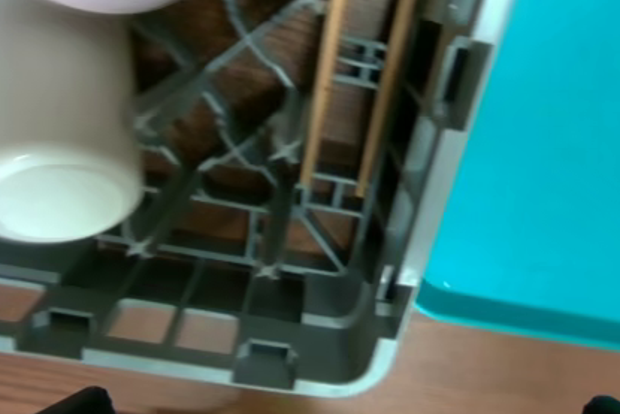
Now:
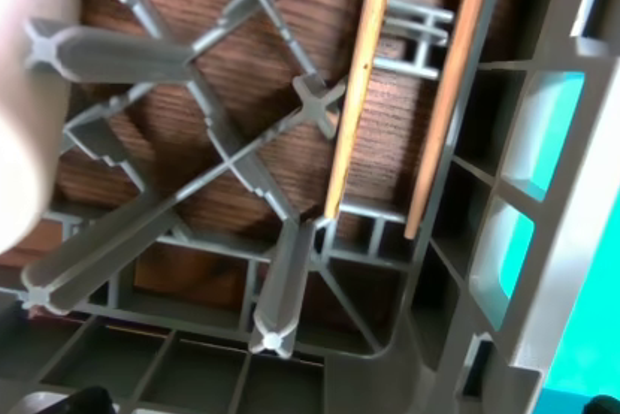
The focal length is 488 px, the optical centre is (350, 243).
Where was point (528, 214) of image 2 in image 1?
[409, 198]
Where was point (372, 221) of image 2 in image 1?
[335, 184]
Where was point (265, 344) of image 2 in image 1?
[263, 272]
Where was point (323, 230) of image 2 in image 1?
[301, 191]
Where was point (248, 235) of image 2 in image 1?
[248, 191]
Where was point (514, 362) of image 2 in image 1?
[400, 281]
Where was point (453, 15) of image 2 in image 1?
[385, 48]
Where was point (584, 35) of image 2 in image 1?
[443, 98]
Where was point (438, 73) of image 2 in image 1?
[376, 87]
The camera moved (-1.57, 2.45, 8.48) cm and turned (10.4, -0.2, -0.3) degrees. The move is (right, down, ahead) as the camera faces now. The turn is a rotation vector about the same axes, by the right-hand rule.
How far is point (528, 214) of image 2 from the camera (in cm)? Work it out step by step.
Same point in image 1: (409, 198)
Lens distortion: small
Corrected for the turn = (409, 198) rotated by (-10.4, 0.2, 0.3) degrees = (411, 287)
Parallax in x = 411 - 528 = -117 px
Pixels from centre = 411 - 350 = 61 px
Depth = (focal length * move right - pixels from centre * move ahead) / parallax = (488 * (-1.57) - 61 * 8.48) / (-117) = (-766.16 - 517.28) / (-117) = -1283.44 / (-117) = 11.0 cm
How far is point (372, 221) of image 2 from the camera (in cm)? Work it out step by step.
Same point in image 1: (335, 184)
Lens distortion: small
Corrected for the turn = (335, 184) rotated by (-10.4, 0.2, 0.3) degrees = (337, 273)
Parallax in y = 273 - 221 = 52 px
Pixels from centre = 273 - 243 = 30 px
Depth = (focal length * move down - pixels from centre * move ahead) / parallax = (488 * 2.45 - 30 * 8.48) / 52 = (1195.6 - 254.4) / 52 = 941.2 / 52 = 18.1 cm
